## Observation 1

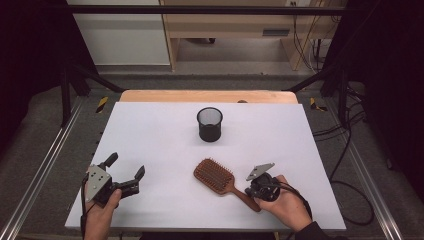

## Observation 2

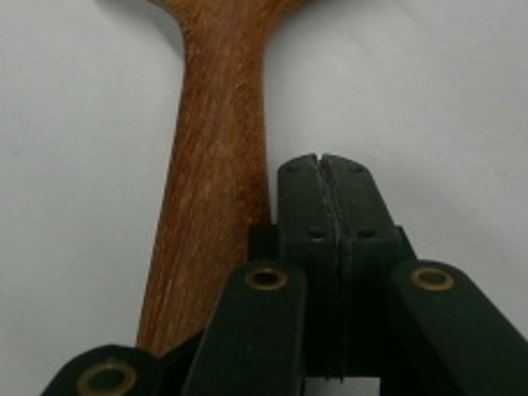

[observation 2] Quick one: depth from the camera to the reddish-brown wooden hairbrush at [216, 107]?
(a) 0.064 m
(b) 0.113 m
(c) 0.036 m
(b)
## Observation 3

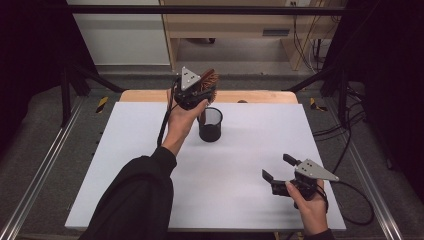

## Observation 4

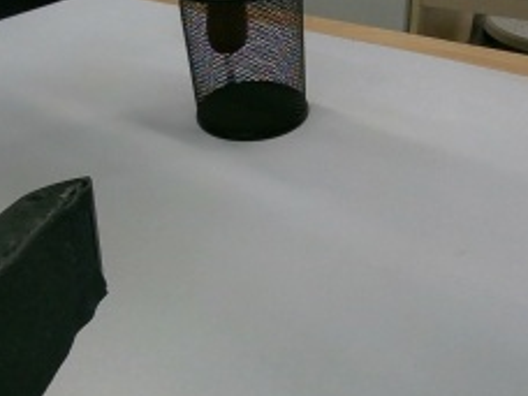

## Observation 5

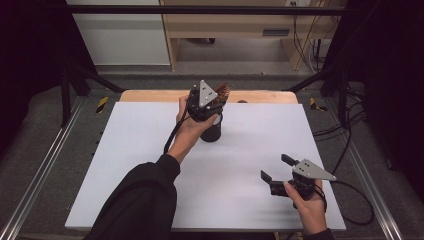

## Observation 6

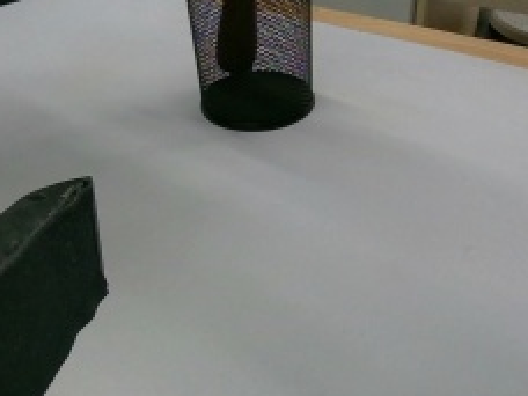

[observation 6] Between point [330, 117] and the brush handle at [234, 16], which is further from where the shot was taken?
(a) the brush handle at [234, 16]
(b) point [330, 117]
(b)
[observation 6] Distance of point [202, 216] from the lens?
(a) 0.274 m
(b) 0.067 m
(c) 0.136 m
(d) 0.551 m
(a)
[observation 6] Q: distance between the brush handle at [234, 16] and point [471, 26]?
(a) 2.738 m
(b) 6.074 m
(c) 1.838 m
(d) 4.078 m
(c)
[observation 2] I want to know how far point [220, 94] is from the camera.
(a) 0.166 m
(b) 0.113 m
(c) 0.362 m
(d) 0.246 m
(b)
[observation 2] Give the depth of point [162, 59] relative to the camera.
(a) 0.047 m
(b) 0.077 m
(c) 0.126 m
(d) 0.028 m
(c)
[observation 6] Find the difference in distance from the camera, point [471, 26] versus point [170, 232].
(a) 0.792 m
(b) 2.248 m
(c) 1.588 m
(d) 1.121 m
(c)
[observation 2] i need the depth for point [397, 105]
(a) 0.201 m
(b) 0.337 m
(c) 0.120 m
(c)
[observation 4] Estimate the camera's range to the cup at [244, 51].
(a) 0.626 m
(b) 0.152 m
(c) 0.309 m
(c)
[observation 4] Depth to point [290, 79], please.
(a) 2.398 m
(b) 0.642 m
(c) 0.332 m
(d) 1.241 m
(c)
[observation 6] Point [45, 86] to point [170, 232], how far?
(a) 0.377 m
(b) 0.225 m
(b)
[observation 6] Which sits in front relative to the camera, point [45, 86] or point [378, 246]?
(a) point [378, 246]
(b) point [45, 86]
(a)
